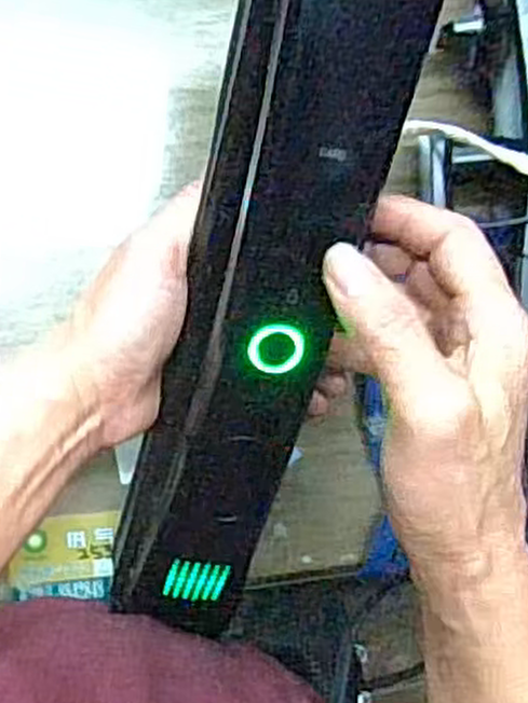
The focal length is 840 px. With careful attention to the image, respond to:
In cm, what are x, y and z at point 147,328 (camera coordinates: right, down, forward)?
(-4.9, -0.9, 34.7)

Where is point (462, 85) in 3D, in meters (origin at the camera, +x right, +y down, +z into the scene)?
(0.111, -0.150, 0.498)

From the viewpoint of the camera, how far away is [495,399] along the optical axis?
0.955 ft

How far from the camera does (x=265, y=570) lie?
494 millimetres

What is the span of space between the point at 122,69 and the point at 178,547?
26.5 cm

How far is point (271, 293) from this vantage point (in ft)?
1.054

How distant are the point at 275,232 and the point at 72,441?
123 millimetres

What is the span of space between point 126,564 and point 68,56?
0.277m

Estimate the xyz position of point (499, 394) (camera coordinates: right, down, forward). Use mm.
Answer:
(79, 15, 292)

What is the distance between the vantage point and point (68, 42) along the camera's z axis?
0.464m

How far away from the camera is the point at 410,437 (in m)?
0.275

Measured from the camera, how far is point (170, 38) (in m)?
0.472

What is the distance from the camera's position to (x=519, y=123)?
45.5 centimetres

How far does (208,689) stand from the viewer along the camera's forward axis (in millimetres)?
362

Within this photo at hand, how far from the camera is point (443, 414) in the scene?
0.887 ft
